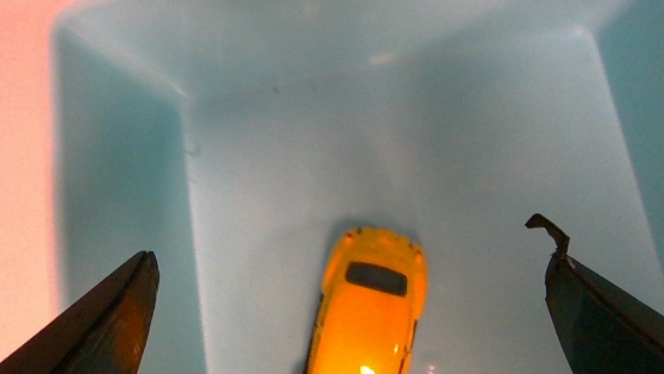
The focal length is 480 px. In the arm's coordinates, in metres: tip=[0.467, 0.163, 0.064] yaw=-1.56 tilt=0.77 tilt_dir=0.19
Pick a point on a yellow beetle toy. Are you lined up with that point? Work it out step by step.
Yellow beetle toy: pixel (360, 332)
Going straight down, the gripper lands at: (357, 261)
Offset right in the picture ≈ 0.002 m
Offset up in the picture ≈ -0.029 m
Picture right, in the arm's axes = (cos(yaw), sin(yaw)) = (cos(-1.56), sin(-1.56)) = (0.011, -1.000)
Picture up, in the arm's axes = (-sin(yaw), cos(yaw)) = (1.000, 0.011)
Move = offset right × picture right + offset up × picture up = 0.002 × (0.011, -1.000) + (-0.029) × (1.000, 0.011) = (-0.029, -0.002) m
Goal = tip + move = (0.467, 0.163) + (-0.029, -0.002) = (0.438, 0.161) m
Length of the move = √((-0.029)² + (-0.002)²) = 0.029 m
Lined up (within 0.02 m)? 0.029 ≥ 0.02, so no
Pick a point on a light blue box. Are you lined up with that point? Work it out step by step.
Light blue box: pixel (394, 64)
Going straight down, the gripper lands at: (357, 261)
Offset right in the picture ≈ 0.020 m
Offset up in the picture ≈ 0.101 m
Picture right, in the arm's axes = (cos(yaw), sin(yaw)) = (cos(-1.56), sin(-1.56)) = (0.011, -1.000)
Picture up, in the arm's axes = (-sin(yaw), cos(yaw)) = (1.000, 0.011)
Move = offset right × picture right + offset up × picture up = 0.020 × (0.011, -1.000) + 0.101 × (1.000, 0.011) = (0.101, -0.019) m
Goal = tip + move = (0.467, 0.163) + (0.101, -0.019) = (0.568, 0.144) m
Length of the move = √(0.101² + (-0.019)²) = 0.103 m
Lined up (within 0.02 m)? 0.103 ≥ 0.02, so no
